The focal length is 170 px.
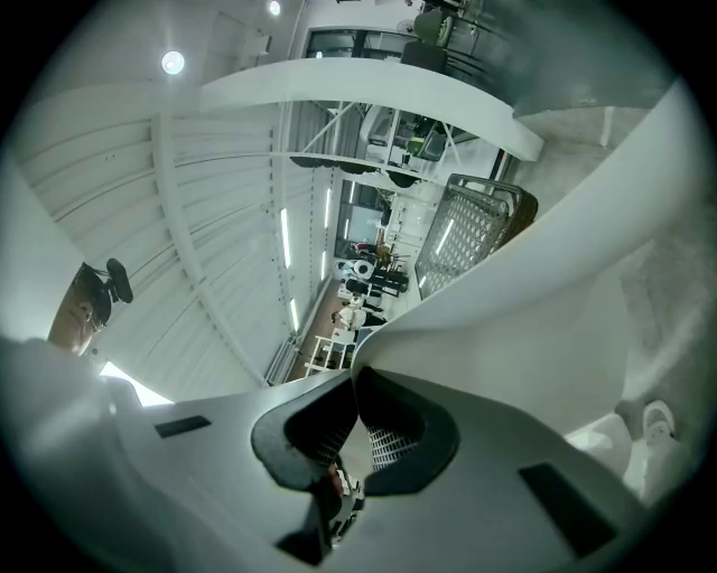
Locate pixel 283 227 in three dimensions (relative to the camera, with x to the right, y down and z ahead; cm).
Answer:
(-140.9, -115.6, 299.0)

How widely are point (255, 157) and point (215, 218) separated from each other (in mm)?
1219

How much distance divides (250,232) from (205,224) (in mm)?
959

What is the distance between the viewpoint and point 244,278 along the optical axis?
2.75 m

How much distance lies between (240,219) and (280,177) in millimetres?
1143

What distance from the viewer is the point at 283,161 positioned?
2482 mm

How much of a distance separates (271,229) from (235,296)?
5.033 feet

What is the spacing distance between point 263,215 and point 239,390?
3.81m

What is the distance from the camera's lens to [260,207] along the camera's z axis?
2629mm

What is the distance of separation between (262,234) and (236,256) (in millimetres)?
772

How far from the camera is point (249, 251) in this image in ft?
8.85

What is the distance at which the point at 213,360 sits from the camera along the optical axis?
7.203 feet

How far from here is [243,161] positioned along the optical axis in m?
1.84

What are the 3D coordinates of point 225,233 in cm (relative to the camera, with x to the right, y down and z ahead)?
(-192.7, -79.7, 203.5)

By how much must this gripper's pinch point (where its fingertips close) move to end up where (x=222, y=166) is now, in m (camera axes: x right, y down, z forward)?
(-1.736, -1.628, 1.430)

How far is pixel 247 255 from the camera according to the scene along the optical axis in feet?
8.74

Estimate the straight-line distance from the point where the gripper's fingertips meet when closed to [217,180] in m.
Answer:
2.72

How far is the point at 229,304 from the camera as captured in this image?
8.095ft

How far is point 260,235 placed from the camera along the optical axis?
2896 millimetres

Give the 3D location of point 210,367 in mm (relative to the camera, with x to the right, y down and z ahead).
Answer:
(-2456, 1342, 2112)
